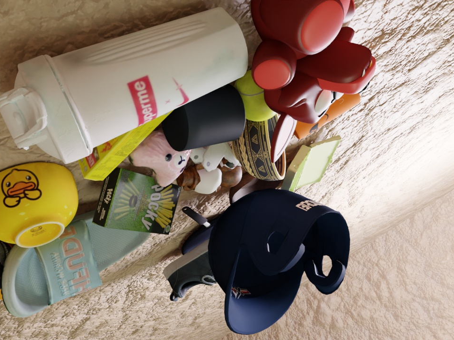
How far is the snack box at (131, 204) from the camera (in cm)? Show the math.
Edges: (100, 194), (174, 214)
Physical size across the view ≈ 11.2 cm
Size in pixels = √((174 − 100)² + (214 − 194)²) = 77 px
Focal length ≈ 430 px
Distance from the camera = focal length × physical size / size in pixels = 430 × 11.2 / 77 = 62.5 cm
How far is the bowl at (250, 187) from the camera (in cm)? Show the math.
Edges: (229, 200), (282, 180)
Physical size across the view ≈ 10.8 cm
Size in pixels = √((282 − 229)² + (200 − 180)²) = 57 px
Distance from the camera = focal length × physical size / size in pixels = 430 × 10.8 / 57 = 81.5 cm
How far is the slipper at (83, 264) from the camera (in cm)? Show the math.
Edges: (3, 303), (150, 234)
Physical size across the view ≈ 22.9 cm
Size in pixels = √((150 − 3)² + (303 − 234)²) = 162 px
Distance from the camera = focal length × physical size / size in pixels = 430 × 22.9 / 162 = 60.8 cm
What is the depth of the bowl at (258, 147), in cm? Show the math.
Edges: (275, 115), (275, 180)
Physical size across the view ≈ 9.3 cm
Size in pixels = 180 − 115 = 65 px
Distance from the camera = focal length × physical size / size in pixels = 430 × 9.3 / 65 = 61.5 cm
